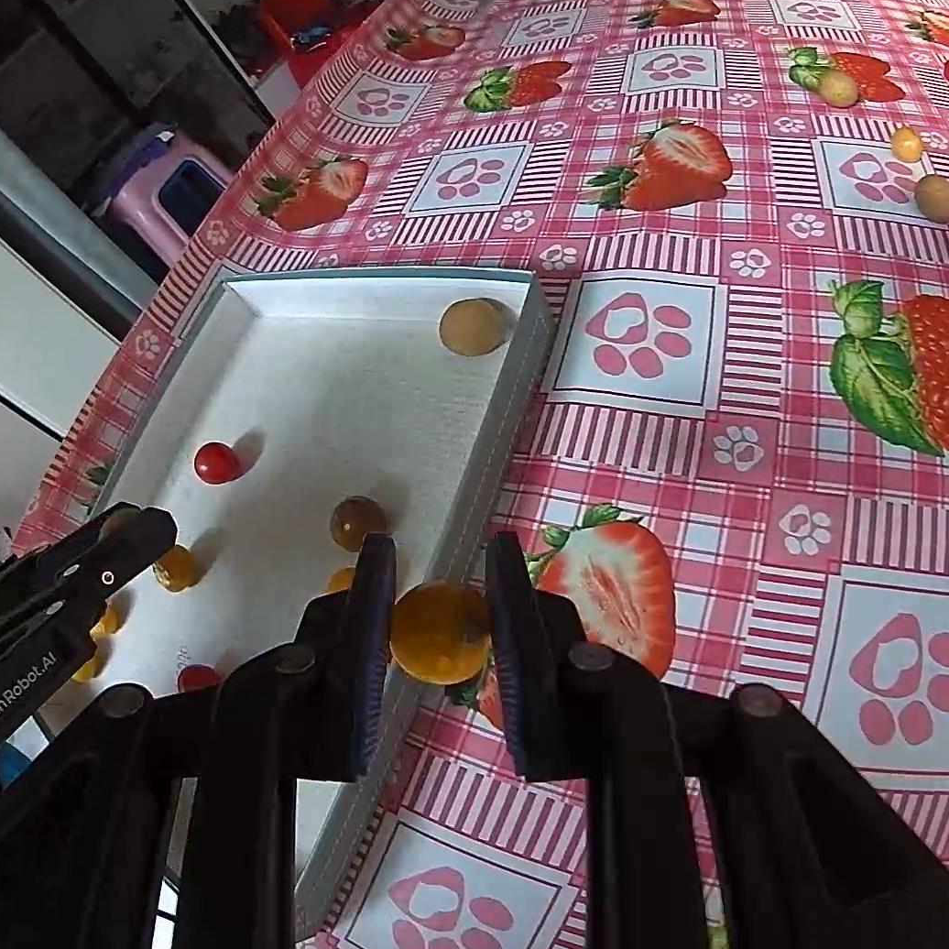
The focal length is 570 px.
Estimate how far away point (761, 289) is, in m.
0.213
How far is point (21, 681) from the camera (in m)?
0.110
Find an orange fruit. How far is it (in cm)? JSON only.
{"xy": [438, 621], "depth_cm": 10.8}
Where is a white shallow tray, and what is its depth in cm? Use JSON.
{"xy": [331, 381], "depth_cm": 28.8}
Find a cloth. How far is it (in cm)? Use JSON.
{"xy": [681, 343], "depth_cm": 21.8}
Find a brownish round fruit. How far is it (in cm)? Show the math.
Location: (356, 518)
Opposite edges: (333, 538), (378, 505)
Size in pixels = √((378 − 333)² + (538 − 505)²) = 56 px
Physical size ≈ 2.3 cm
Distance from the camera = focal length × physical size / size in pixels = 570 × 2.3 / 56 = 23.4 cm
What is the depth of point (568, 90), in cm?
35.5
